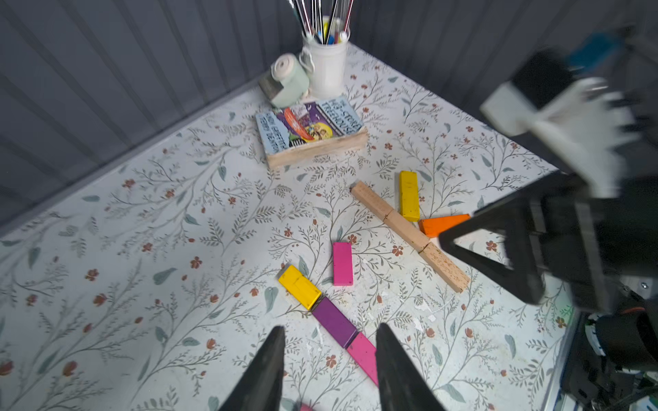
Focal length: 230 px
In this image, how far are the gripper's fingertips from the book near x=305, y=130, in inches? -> 15.6 inches
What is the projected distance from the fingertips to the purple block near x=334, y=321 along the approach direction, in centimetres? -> 14.8 centimetres
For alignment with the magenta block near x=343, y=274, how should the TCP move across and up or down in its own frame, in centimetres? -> 2.2 centimetres right, 15.2 centimetres down
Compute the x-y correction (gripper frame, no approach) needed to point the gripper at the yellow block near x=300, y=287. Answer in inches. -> 1.6 inches left, 6.2 inches down
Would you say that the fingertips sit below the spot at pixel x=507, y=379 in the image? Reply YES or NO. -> NO
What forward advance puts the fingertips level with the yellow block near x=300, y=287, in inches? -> 7.1 inches
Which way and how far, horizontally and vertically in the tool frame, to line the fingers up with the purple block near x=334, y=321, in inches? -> 0.3 inches right, 7.3 inches down
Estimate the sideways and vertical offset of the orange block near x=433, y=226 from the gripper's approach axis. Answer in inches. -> 6.9 inches right, 4.6 inches down
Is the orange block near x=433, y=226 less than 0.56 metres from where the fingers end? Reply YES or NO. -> YES
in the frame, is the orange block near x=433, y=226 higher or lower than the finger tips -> higher
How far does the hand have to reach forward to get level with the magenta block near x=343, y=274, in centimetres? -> 19.7 centimetres
